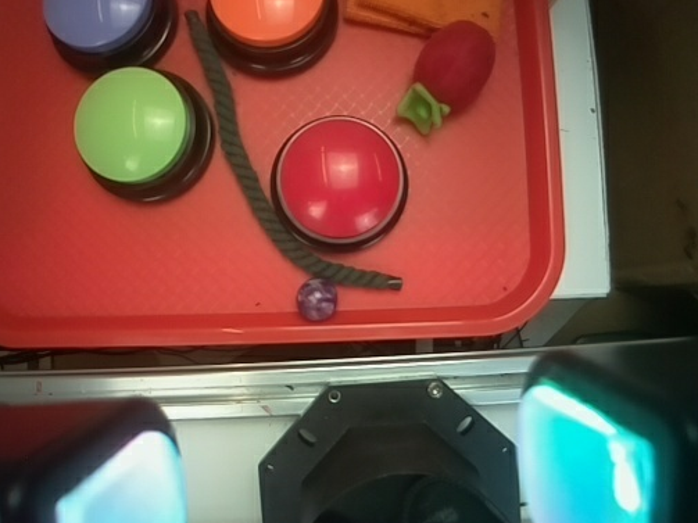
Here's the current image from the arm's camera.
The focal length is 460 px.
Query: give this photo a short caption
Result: colorful buttons and small objects on a tray
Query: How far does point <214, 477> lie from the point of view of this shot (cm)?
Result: Its depth is about 28.6 centimetres.
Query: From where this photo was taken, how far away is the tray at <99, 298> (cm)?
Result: Depth: 29.3 centimetres.
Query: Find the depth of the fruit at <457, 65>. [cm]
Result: Its depth is about 26.8 centimetres.
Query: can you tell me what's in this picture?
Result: a robot gripper's view of a red tray holding several colorful push buttons, a dark green rope, a purple marble-like ball, a red toy fruit or vegetable with a green top, and some orange cloth-like material.
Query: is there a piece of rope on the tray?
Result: yes, there's a dark green rope lying between the buttons.
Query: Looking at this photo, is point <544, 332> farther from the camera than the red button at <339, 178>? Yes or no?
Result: Yes
